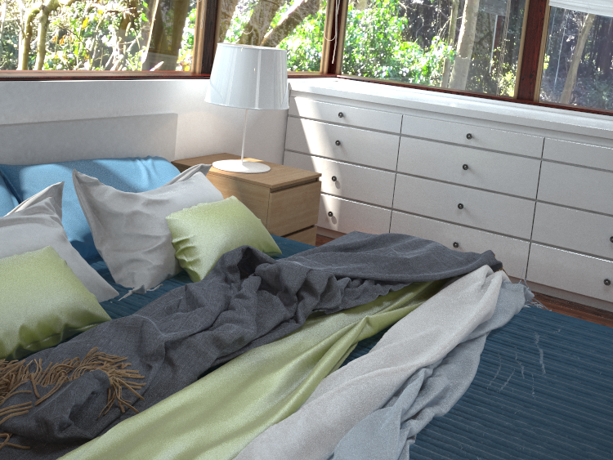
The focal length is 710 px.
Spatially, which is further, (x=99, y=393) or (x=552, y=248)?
(x=552, y=248)

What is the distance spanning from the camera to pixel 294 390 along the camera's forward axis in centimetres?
179

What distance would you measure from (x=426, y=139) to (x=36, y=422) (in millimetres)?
2714

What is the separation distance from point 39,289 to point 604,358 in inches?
65.4

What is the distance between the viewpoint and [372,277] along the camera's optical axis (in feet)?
7.73

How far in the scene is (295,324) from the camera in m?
2.05

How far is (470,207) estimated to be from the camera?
3.77m

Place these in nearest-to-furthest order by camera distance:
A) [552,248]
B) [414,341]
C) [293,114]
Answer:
[414,341] < [552,248] < [293,114]

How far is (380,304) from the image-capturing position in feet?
7.70

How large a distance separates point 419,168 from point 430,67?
37.0 inches

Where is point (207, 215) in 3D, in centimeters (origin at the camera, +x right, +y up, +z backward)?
(-36, 6, -264)

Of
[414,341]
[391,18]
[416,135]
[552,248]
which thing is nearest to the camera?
[414,341]

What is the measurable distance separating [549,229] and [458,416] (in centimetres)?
196

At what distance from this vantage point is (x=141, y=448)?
144cm

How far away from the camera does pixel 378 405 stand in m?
1.78

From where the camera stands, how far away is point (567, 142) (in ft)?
11.3

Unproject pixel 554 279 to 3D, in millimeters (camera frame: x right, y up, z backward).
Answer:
(1239, -241, -3608)

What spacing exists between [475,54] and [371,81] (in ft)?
2.30

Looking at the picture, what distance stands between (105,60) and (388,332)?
73.2 inches

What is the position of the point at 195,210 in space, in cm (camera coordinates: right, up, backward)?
(-40, 8, -266)

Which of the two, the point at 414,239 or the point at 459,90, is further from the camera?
the point at 459,90

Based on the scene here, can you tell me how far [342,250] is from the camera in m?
2.62

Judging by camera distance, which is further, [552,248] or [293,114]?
[293,114]
